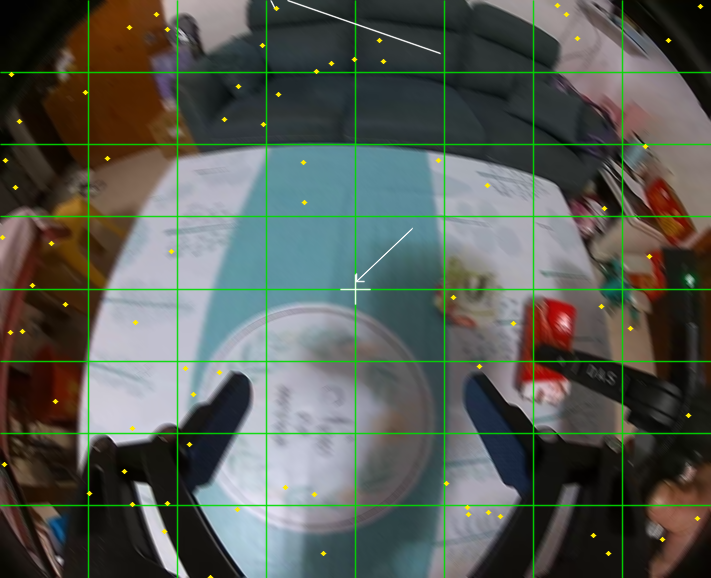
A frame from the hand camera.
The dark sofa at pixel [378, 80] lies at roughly one hundred four centimetres from the camera.
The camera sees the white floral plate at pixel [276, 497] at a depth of eighteen centimetres.
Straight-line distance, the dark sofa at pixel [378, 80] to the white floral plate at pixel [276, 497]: one hundred fifty-four centimetres.
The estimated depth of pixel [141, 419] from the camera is nineteen centimetres.
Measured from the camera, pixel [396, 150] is thirty-four centimetres away.
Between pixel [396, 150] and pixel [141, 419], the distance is forty-five centimetres.
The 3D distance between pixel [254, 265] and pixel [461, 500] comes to thirty centimetres.
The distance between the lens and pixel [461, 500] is eighteen centimetres.
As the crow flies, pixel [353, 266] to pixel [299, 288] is six centimetres.
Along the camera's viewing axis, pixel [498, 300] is twenty-five centimetres out.
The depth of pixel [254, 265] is twenty-six centimetres.
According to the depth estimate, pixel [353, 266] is twenty-six centimetres from the camera.
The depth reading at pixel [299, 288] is twenty-five centimetres.
